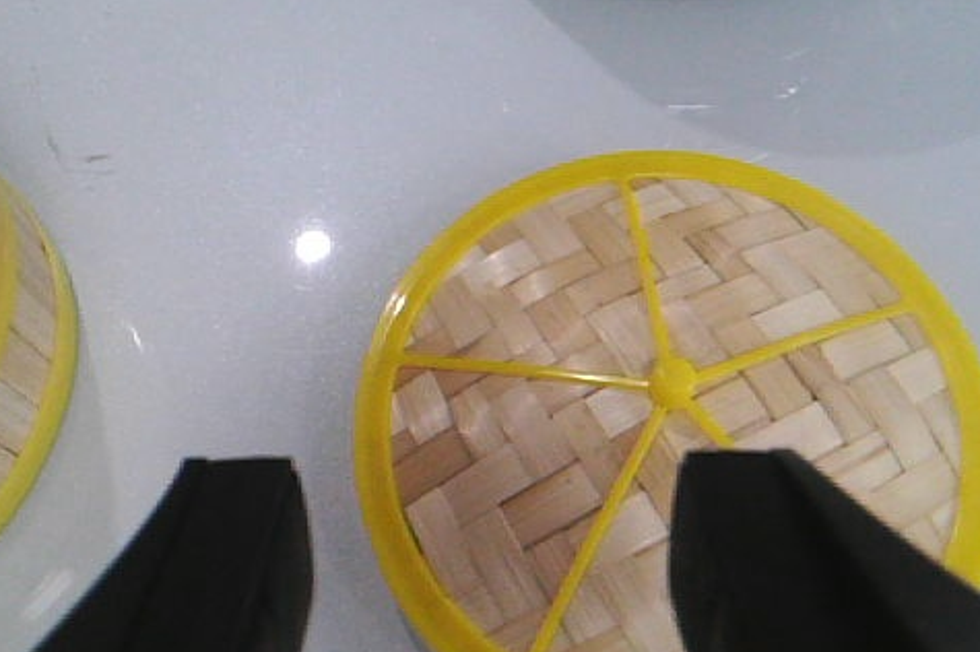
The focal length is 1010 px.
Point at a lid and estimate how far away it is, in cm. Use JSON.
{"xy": [632, 310], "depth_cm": 35.9}
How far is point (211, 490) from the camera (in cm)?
10.3
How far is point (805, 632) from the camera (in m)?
0.084
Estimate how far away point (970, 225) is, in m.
0.410
